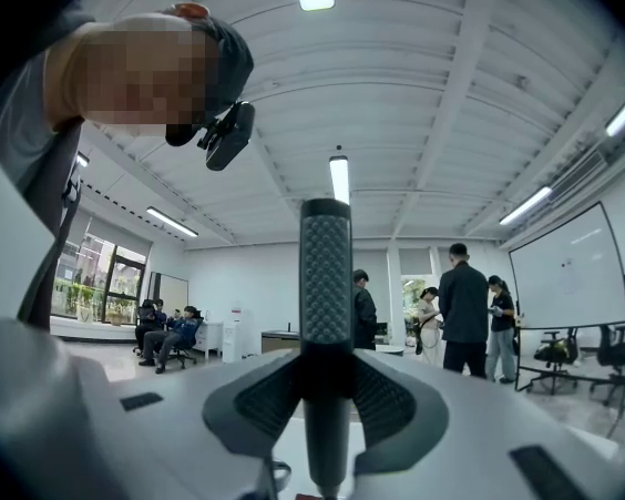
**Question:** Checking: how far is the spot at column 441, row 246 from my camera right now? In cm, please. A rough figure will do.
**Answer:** 309 cm.

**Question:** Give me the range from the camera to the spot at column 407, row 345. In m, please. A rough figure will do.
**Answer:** It's about 2.60 m away.

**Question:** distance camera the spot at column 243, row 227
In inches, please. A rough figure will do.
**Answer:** Close to 140 in.

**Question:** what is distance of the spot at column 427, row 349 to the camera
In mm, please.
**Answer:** I'd estimate 1873 mm.

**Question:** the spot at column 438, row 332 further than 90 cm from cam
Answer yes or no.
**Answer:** yes

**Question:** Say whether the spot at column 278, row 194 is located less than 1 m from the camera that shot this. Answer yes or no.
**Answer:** no

